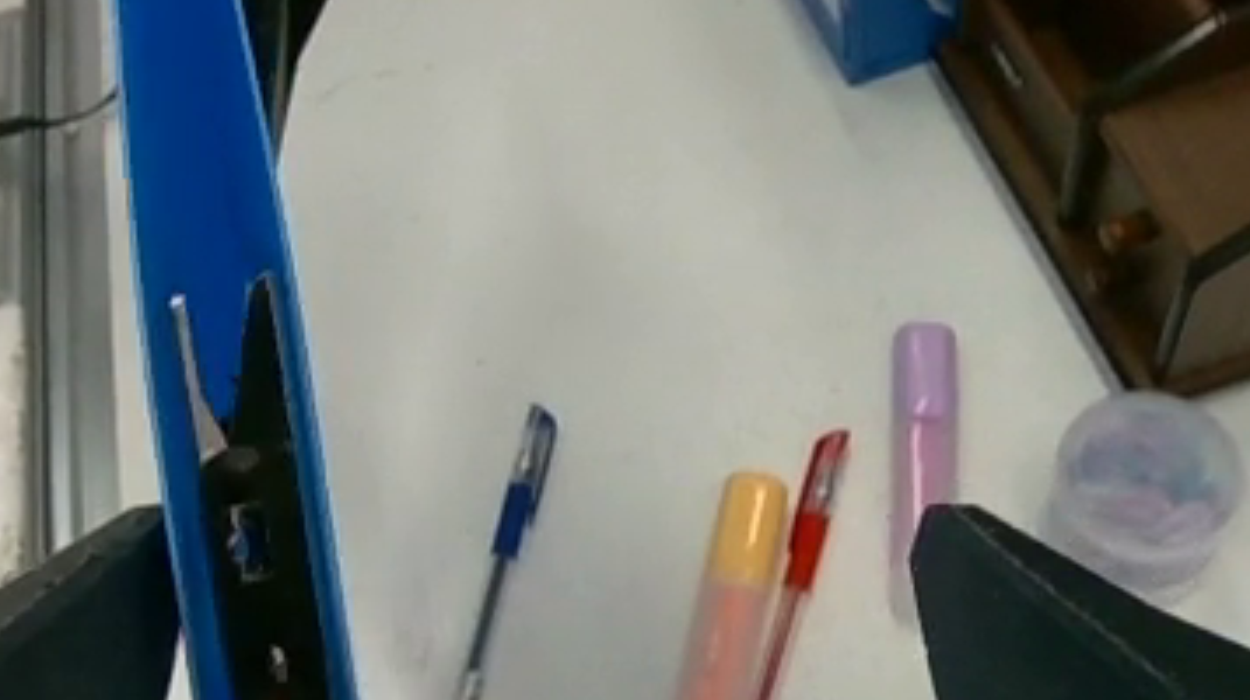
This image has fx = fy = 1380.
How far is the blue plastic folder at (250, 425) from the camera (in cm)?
13.4
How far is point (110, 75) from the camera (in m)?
0.711
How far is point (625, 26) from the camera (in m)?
0.669
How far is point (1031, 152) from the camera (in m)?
0.562
